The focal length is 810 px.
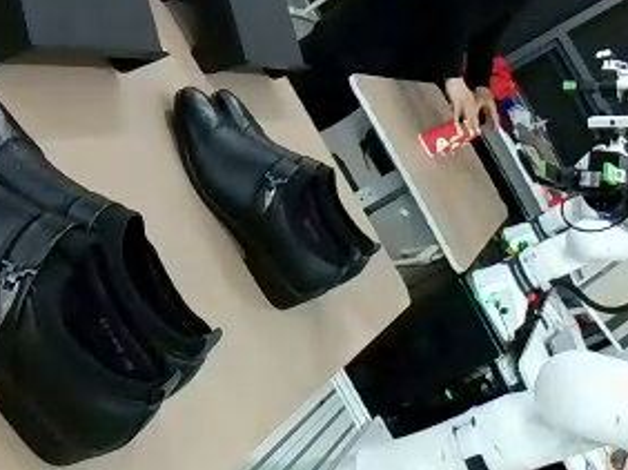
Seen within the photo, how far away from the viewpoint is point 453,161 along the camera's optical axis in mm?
2674

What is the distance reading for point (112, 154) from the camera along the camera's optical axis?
74.3cm

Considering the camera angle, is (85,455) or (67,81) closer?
(85,455)

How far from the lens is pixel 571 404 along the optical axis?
946 mm

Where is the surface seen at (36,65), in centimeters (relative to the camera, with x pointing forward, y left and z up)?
(70.9, 25.5, 15.9)

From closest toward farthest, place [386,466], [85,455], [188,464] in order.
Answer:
[85,455] < [188,464] < [386,466]

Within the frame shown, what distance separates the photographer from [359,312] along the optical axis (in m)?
1.057

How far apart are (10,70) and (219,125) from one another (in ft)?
0.859

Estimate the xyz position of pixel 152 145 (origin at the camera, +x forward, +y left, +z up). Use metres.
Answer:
(0.815, 0.165, 0.093)

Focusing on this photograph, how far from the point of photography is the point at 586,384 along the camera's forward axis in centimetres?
94.2

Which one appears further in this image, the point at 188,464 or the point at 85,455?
the point at 188,464

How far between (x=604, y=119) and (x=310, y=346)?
60.1cm

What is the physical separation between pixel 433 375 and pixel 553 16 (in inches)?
119.13

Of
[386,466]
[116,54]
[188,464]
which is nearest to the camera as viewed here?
[188,464]

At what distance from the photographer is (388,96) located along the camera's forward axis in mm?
2369

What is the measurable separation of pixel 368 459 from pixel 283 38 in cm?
60.1

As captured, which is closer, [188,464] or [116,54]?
[188,464]

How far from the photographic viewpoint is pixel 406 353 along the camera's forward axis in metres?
2.309

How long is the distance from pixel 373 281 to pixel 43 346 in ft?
2.473

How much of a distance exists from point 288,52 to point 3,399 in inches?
30.30

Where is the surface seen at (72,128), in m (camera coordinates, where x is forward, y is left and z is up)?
(0.709, 0.219, 0.099)

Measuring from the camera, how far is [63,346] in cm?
44.8

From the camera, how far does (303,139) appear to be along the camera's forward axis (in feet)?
3.992
